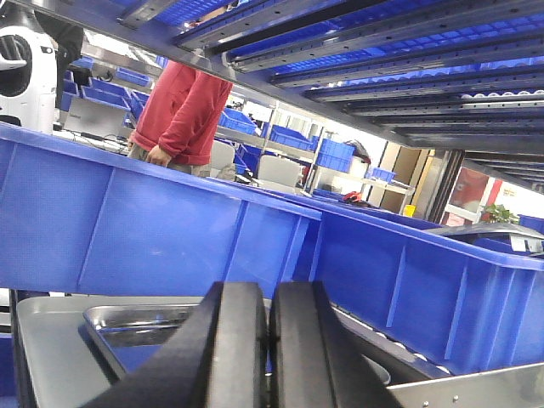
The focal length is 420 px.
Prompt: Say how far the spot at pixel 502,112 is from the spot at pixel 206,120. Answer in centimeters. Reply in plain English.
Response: The straight-line distance between the spot at pixel 502,112 and the spot at pixel 206,120 is 121.9 cm.

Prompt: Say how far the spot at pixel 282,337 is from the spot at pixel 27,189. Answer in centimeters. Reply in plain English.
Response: The straight-line distance between the spot at pixel 282,337 and the spot at pixel 27,189 is 44.7 cm.

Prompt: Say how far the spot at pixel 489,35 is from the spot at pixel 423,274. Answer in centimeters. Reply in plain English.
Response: The straight-line distance between the spot at pixel 489,35 and the spot at pixel 423,274 is 37.9 cm.

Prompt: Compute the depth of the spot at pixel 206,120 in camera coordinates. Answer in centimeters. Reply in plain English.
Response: From the viewpoint of this photo, the spot at pixel 206,120 is 185.8 cm away.

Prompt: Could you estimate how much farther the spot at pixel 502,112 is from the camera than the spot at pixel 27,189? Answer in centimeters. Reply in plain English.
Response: The spot at pixel 502,112 sits deeper in the scene than the spot at pixel 27,189, by 46.2 cm.

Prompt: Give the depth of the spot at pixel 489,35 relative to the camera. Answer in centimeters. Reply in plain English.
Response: Seen from the camera, the spot at pixel 489,35 lies at a depth of 65.5 cm.

